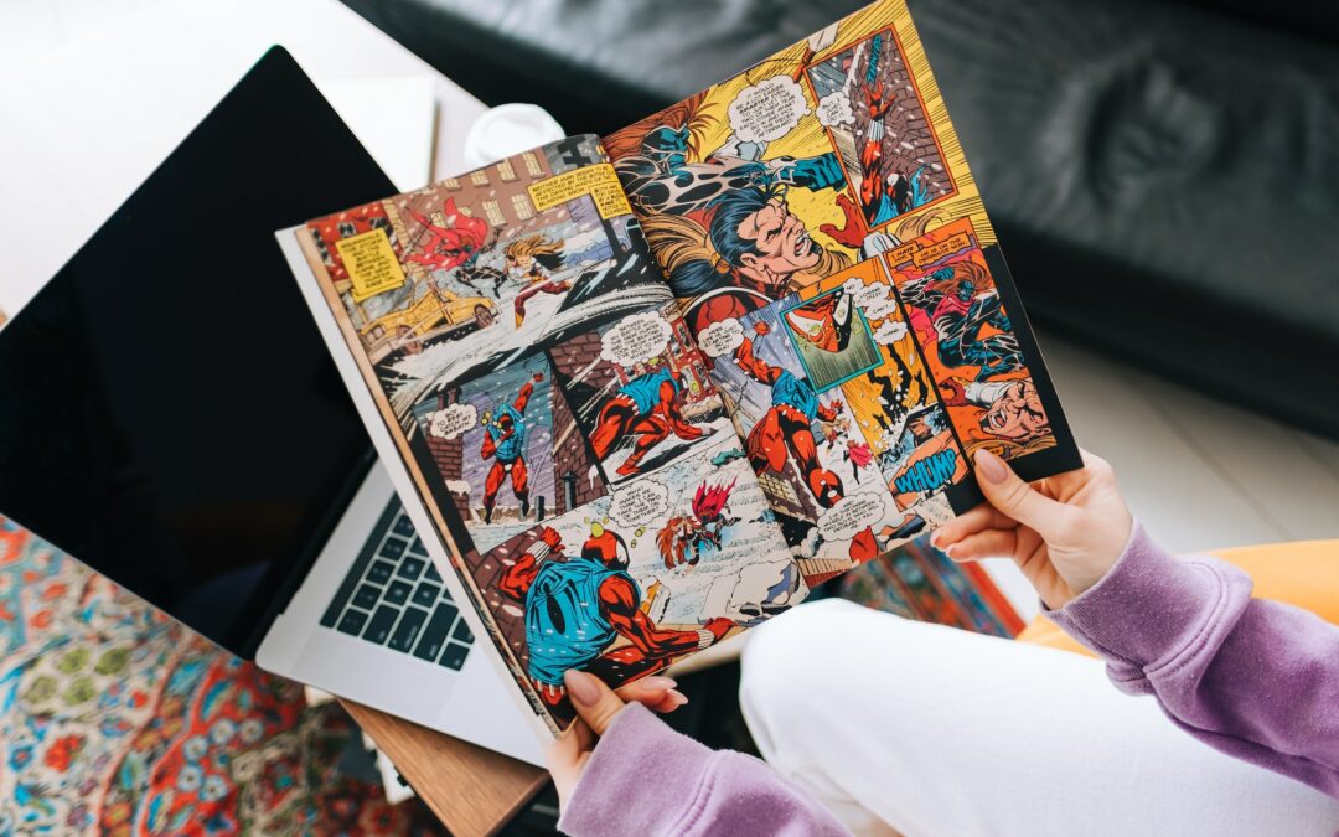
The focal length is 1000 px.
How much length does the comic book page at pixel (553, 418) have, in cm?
25 cm.
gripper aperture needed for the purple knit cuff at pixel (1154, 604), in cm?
10 cm.
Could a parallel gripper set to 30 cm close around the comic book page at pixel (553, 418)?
Yes.
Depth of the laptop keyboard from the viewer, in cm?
58 cm.
